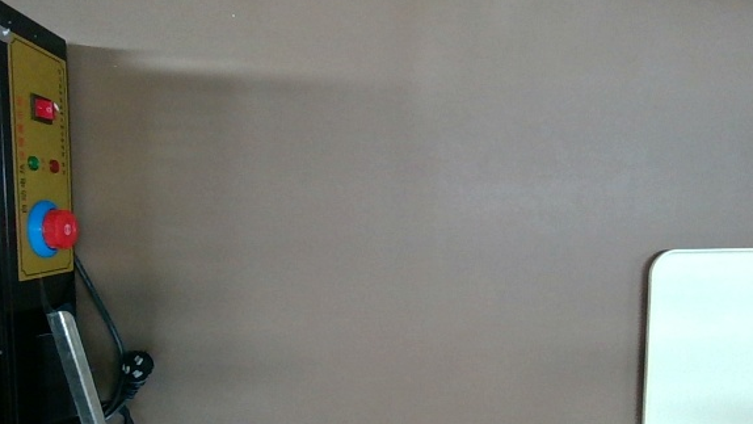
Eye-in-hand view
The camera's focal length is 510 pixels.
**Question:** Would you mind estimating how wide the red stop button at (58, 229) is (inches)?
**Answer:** My estimate is 1.3 in.

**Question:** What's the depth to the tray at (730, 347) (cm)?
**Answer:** The tray at (730, 347) sits about 65.1 cm away.

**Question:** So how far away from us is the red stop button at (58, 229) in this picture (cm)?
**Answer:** Estimated at 47.3 cm.

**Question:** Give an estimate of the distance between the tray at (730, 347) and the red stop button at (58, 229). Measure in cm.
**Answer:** They're about 77.8 cm apart.

